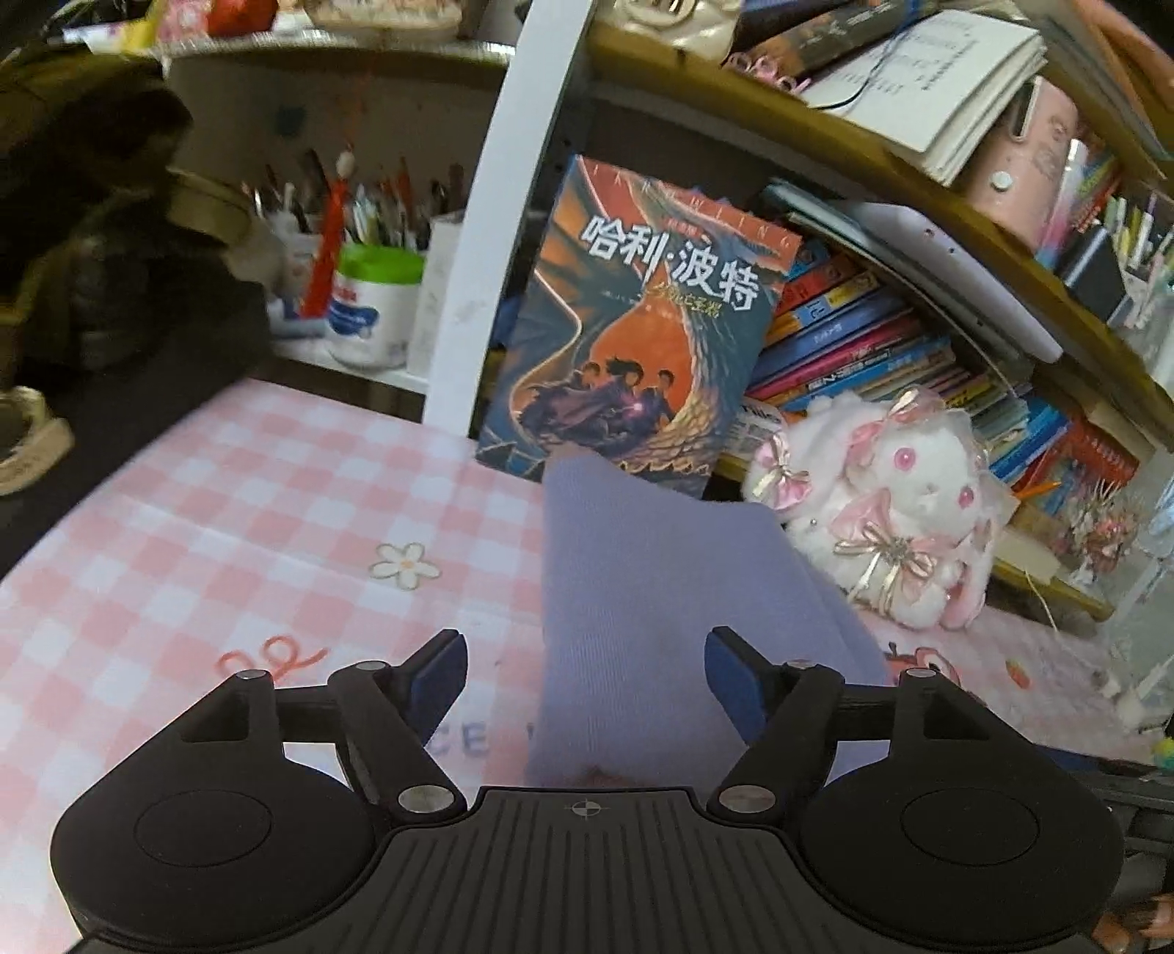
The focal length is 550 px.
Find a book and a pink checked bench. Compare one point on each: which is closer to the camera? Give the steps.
Book: at (637, 323), depth ≈ 34.8 cm
Pink checked bench: at (221, 514), depth ≈ 26.6 cm
Comparison: 26.6 < 34.8
Answer: pink checked bench
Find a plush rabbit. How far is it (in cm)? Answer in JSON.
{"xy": [892, 507], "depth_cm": 36.8}
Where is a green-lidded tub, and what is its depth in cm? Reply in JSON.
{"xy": [376, 305], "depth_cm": 42.1}
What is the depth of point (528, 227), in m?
0.35
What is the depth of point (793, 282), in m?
0.42
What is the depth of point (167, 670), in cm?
18.2
